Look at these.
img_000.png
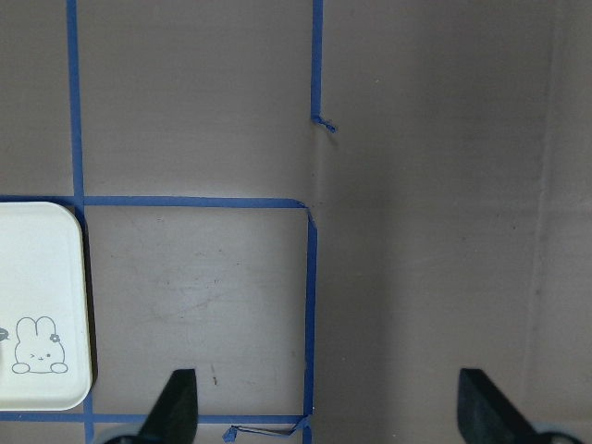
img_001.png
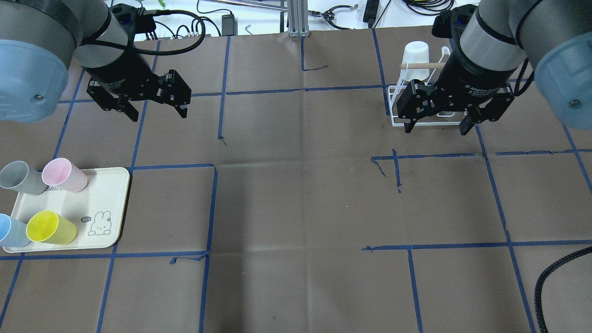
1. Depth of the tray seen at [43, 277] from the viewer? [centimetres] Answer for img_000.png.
44.6 cm
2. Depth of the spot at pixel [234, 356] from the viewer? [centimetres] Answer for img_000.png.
46.3 cm
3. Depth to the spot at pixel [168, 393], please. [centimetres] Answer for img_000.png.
12.6 cm
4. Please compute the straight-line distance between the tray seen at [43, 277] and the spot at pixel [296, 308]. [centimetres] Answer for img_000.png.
26.6 cm
